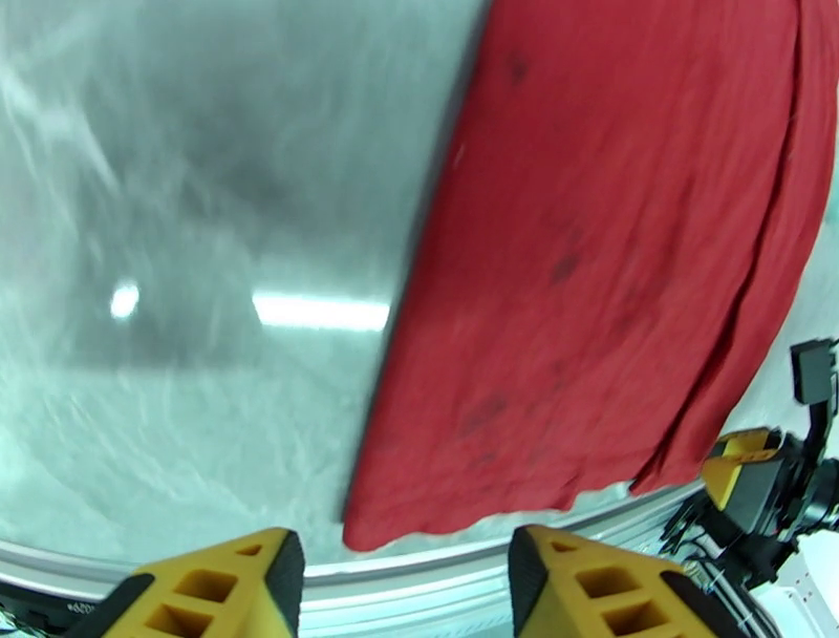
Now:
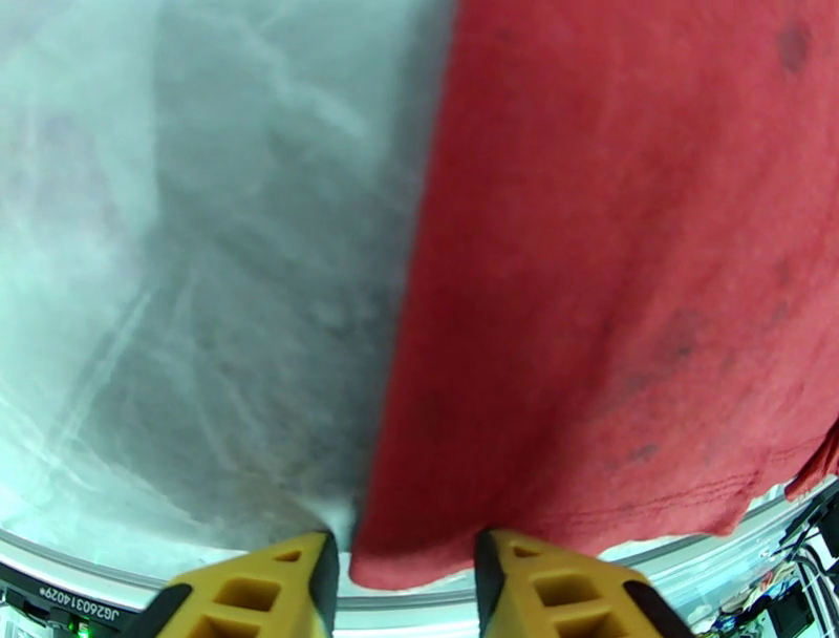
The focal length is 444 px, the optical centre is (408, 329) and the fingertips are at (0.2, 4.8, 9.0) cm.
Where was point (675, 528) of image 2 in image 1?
[527, 504]
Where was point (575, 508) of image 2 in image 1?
[456, 486]
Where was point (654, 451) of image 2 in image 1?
[496, 456]
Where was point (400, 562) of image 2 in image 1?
[372, 527]
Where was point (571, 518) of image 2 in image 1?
[455, 492]
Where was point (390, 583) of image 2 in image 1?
[367, 545]
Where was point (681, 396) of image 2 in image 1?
[504, 427]
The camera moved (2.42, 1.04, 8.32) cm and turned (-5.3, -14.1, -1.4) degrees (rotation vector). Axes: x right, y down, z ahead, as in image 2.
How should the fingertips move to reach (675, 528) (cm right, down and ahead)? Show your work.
Match in image 1: (527, 504)
Lens distortion: too large to triangulate
Estimated depth ~ 10.4 cm
Right of the camera ~ 8.2 cm
Down from the camera ~ 6.1 cm
Offset = (right, down, depth) - fingertips = (8.2, 6.1, 10.4) - (0.2, 4.8, 9.0) = (8.0, 1.3, 1.4) cm
Between the fingers? no
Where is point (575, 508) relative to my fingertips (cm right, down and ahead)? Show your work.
Match in image 1: (456, 486)
Lens distortion: too large to triangulate
Estimated depth ~ 8.5 cm
Right of the camera ~ 3.7 cm
Down from the camera ~ 3.9 cm
Offset = (right, down, depth) - fingertips = (3.7, 3.9, 8.5) - (0.2, 4.8, 9.0) = (3.5, -0.9, -0.5) cm
Between the fingers? maybe
